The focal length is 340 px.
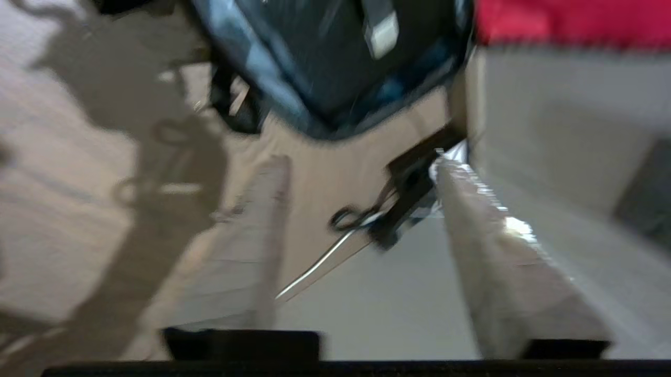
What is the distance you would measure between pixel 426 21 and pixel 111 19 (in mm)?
298

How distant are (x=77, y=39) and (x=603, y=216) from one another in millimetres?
651

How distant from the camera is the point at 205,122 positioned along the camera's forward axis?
0.427 meters

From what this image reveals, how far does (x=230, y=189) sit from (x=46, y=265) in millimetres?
259

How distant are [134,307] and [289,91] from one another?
511mm

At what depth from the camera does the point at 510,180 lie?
2.012ft

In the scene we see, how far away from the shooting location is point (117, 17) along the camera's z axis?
0.319m

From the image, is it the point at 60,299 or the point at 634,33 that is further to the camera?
the point at 60,299

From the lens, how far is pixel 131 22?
0.328 metres

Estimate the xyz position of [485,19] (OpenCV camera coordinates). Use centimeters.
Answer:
(13.8, -15.9, 31.2)

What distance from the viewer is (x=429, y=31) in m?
0.316

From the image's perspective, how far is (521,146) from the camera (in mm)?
528

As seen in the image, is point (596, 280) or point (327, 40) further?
point (596, 280)

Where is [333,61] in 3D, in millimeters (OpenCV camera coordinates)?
(-4, -111, 290)

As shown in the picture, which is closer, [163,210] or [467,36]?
[467,36]

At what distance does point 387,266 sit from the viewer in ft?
2.530

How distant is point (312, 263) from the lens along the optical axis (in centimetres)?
74.8
